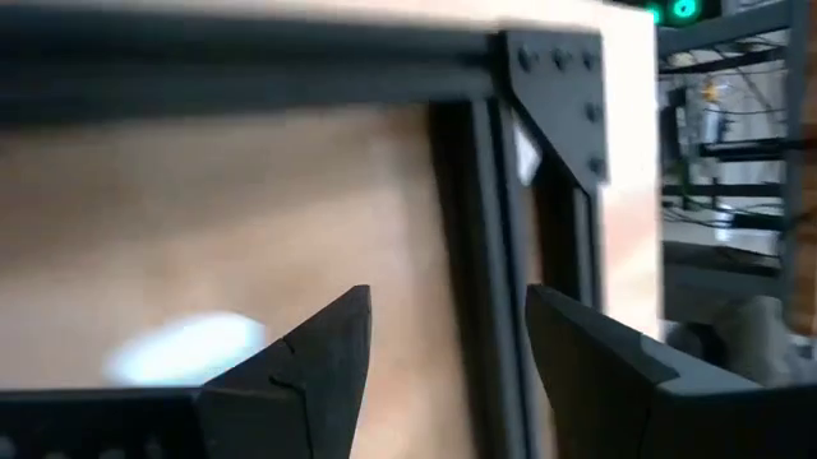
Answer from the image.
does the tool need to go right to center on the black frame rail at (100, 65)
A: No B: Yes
A
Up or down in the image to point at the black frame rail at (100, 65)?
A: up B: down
A
